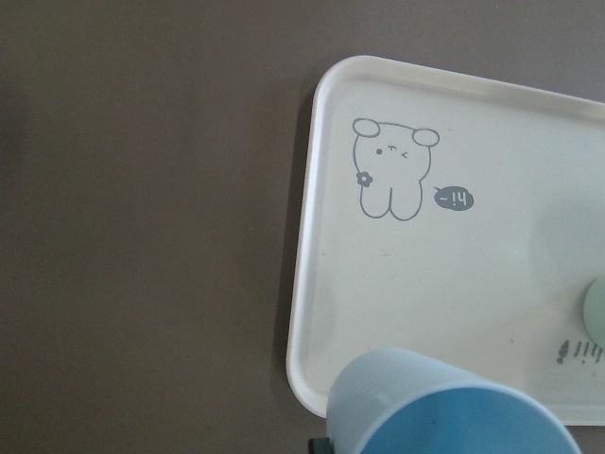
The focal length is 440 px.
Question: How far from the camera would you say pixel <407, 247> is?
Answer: The camera sees pixel <407, 247> at a depth of 28.2cm.

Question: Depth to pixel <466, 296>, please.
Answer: The camera depth at pixel <466, 296> is 28.9cm.

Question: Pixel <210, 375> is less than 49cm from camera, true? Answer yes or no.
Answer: yes

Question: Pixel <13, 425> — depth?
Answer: Pixel <13, 425> is at a depth of 23.1cm.

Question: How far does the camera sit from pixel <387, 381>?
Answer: From where the picture was taken, pixel <387, 381> is about 21.5cm away.

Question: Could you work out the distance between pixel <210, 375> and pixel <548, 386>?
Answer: As the crow flies, pixel <210, 375> to pixel <548, 386> is 22.6cm.

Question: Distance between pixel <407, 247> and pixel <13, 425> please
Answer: The distance from pixel <407, 247> to pixel <13, 425> is 24.4cm.

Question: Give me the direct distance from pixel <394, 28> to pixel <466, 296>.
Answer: From pixel <394, 28> to pixel <466, 296> it is 18.3cm.

